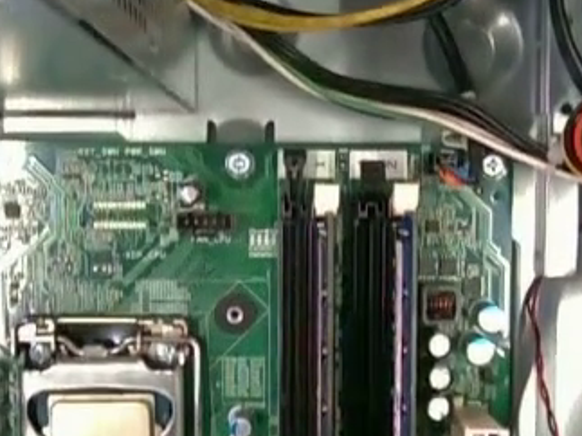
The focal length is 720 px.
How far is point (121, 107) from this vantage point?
0.654ft

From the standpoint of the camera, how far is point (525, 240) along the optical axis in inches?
8.52

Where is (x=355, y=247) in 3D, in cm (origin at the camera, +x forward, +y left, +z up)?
(19.9, -1.8, -0.8)

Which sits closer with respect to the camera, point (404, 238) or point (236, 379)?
point (404, 238)

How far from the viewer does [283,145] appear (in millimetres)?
205

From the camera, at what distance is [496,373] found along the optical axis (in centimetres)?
20.8

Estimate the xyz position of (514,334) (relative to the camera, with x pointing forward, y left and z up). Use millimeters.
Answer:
(218, -68, -36)

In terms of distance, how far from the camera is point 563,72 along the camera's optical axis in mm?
211

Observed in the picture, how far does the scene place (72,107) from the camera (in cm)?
20.2

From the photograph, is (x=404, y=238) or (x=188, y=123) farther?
(x=188, y=123)

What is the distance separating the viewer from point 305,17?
175 millimetres

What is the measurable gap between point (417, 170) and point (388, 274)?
0.033 meters

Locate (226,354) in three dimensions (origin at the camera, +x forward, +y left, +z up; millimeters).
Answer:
(207, 19, -39)

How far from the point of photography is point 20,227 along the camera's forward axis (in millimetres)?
205

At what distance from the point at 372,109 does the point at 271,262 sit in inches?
2.07

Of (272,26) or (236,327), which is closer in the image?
(272,26)

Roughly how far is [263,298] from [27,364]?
0.070 metres

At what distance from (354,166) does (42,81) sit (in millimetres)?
91

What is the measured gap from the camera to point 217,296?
207 millimetres

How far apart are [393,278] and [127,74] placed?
3.58 inches

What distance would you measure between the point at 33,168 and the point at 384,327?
0.109 metres
